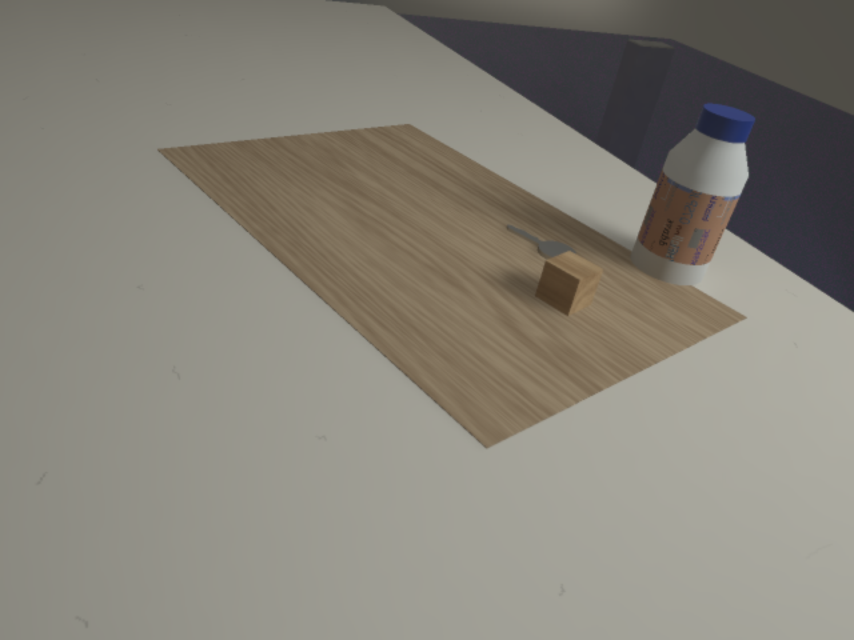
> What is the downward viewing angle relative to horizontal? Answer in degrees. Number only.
33
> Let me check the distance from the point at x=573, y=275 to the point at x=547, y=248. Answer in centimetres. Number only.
7.3
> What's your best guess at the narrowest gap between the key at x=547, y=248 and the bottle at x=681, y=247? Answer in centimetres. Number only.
4.0
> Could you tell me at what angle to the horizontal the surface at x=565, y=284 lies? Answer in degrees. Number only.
90
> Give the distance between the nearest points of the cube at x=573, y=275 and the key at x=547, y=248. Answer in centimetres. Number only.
2.9
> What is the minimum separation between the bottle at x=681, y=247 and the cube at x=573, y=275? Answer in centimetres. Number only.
6.8
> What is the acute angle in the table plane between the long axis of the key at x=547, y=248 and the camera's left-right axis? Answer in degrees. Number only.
26
